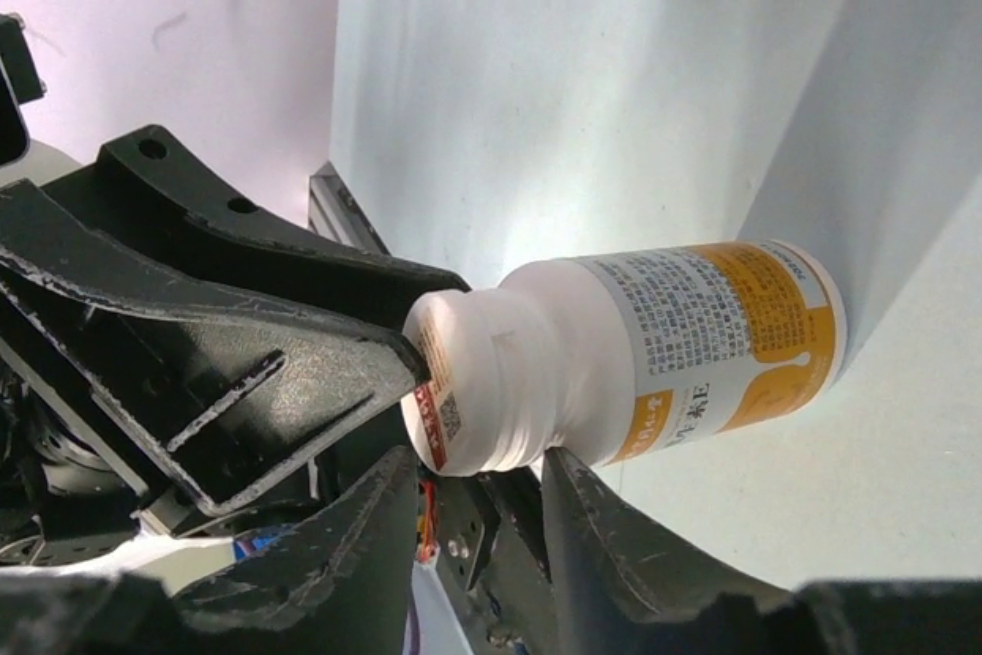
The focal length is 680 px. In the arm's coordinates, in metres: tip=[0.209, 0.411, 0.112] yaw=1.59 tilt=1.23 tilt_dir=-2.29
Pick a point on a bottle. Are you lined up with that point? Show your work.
Bottle: pixel (624, 354)
Spot straight below the gripper: (794, 412)
Gap right in the image ≈ 0.015 m, after correcting for the viewing angle (in raw pixels, the point is left of the landing spot)
Gap up in the image ≈ 0.024 m
Image right, in the arm's axes = (cos(yaw), sin(yaw)) = (cos(1.59), sin(1.59)) = (-0.019, 1.000)
Image up, in the arm's axes = (-sin(yaw), cos(yaw)) = (-1.000, -0.019)
Move = gap right · image right + gap up · image up = 0.015 · (-0.019, 1.000) + 0.024 · (-1.000, -0.019) = (-0.024, 0.015) m
Target = tip + move = (0.209, 0.411) + (-0.024, 0.015) = (0.185, 0.426) m
Length of the move = √((-0.024)² + 0.015²) = 0.028 m
Lined up (within 0.02 m)? 0.028 ≥ 0.02, so no
